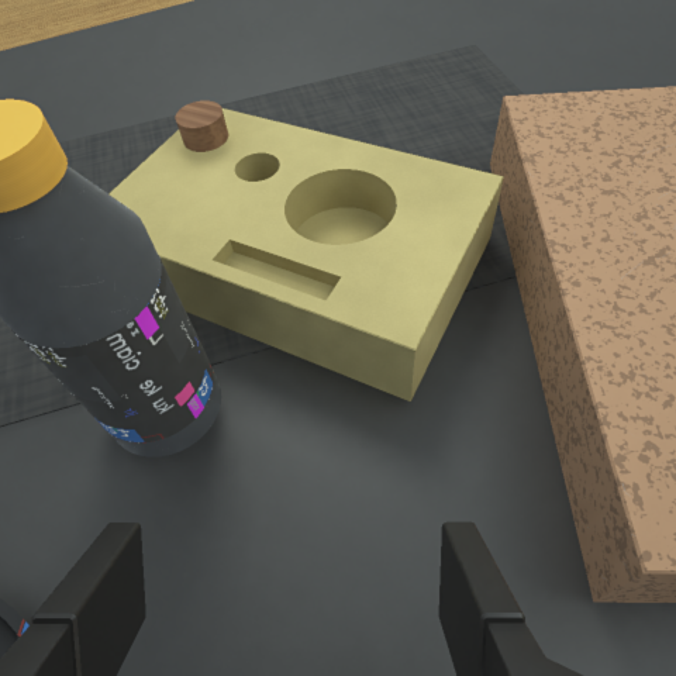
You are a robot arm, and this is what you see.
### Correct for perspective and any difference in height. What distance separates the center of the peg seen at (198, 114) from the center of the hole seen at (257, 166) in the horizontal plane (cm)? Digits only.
4.2

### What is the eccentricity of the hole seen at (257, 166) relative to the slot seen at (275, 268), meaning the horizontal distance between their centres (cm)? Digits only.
7.4

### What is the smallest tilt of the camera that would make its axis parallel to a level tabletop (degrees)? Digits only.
54

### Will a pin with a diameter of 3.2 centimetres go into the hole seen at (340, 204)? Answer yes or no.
yes

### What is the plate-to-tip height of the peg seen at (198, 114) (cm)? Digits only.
1.5

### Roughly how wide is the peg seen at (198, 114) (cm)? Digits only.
2.5

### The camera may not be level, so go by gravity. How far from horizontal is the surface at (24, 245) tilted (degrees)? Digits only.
65

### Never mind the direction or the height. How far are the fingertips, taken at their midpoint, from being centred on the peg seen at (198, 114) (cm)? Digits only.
24.4

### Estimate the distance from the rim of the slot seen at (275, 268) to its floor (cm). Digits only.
0.8

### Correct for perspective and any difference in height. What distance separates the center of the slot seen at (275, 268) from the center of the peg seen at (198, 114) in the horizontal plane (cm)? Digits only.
11.0

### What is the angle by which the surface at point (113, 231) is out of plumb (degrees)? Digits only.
25

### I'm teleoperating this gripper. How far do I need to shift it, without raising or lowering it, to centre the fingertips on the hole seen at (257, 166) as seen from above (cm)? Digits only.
21.0

